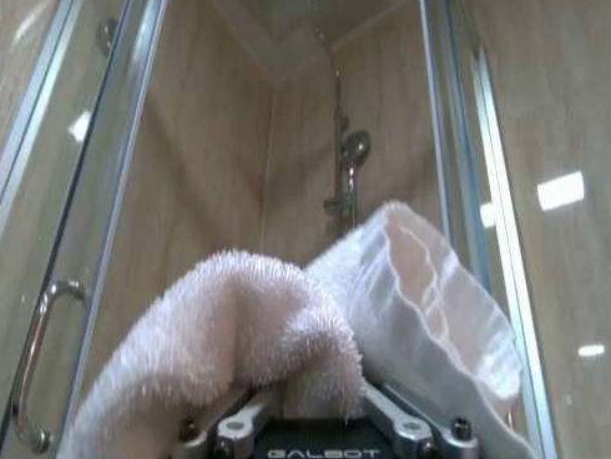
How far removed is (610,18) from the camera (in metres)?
1.057

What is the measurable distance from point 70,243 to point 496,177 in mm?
922

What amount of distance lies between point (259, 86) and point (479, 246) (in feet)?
4.302

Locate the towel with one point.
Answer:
(248, 333)

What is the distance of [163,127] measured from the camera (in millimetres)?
1257

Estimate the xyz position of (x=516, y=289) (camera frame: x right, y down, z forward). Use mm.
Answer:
(445, 96, 870)

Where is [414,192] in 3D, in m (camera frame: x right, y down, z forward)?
(0.319, -0.081, 1.210)

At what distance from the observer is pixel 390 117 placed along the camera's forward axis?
4.537 ft

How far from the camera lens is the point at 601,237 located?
0.892 metres

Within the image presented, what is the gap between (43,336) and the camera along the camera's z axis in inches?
18.12

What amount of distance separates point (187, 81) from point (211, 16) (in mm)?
294

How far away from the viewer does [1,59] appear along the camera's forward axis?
88.9 cm

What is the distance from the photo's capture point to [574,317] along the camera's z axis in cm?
86.6

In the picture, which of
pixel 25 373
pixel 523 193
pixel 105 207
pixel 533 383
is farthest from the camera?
pixel 523 193

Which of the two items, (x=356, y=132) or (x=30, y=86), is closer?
(x=30, y=86)

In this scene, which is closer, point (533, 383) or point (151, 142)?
point (533, 383)

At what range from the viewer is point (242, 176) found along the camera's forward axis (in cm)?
152.4

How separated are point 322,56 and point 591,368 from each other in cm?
125.7
